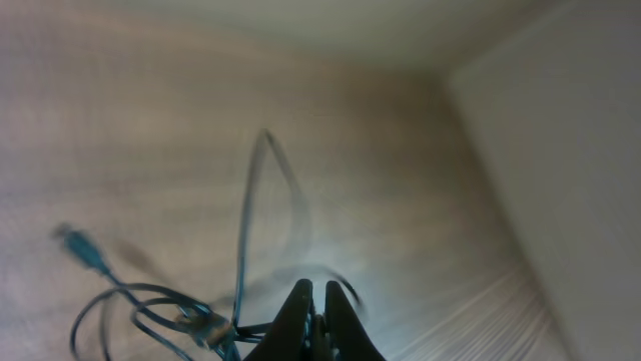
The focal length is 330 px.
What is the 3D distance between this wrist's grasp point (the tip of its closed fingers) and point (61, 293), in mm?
280

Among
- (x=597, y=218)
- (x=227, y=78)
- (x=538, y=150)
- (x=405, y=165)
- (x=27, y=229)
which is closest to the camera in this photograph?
(x=27, y=229)

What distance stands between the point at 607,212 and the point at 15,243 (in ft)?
3.104

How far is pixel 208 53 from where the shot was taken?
460 millimetres

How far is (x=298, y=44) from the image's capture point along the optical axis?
0.573 metres

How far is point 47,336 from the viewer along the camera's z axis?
25.1 centimetres

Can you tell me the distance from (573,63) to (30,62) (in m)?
0.936

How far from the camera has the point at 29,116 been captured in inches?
11.87

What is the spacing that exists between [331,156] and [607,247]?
0.634m

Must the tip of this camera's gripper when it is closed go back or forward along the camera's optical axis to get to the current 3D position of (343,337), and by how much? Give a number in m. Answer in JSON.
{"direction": "back", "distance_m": 0.034}

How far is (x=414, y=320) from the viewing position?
19.33 inches

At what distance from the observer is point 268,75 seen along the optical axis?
20.25 inches

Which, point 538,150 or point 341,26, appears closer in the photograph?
point 341,26

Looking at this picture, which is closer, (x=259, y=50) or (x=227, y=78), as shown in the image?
(x=227, y=78)

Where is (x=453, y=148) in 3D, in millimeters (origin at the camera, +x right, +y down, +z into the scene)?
(326, -80, 800)

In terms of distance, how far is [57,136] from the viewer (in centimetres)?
30.8

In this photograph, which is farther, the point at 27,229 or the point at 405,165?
the point at 405,165

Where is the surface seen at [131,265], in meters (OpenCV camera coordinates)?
(-0.178, 0.079, 0.303)

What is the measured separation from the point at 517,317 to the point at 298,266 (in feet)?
1.760

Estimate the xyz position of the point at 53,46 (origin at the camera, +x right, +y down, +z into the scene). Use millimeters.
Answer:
(-282, -142, 339)

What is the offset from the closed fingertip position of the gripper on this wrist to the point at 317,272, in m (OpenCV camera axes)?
(-0.003, 0.085, 0.328)

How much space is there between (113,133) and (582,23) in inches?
35.48

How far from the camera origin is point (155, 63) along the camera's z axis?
15.88 inches

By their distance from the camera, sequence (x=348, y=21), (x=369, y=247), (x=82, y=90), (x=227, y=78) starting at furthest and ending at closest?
(x=348, y=21)
(x=369, y=247)
(x=227, y=78)
(x=82, y=90)

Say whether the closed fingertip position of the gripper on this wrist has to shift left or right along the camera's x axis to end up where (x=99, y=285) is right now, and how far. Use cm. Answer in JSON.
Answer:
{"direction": "left", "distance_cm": 19.4}

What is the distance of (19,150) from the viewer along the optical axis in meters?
0.287
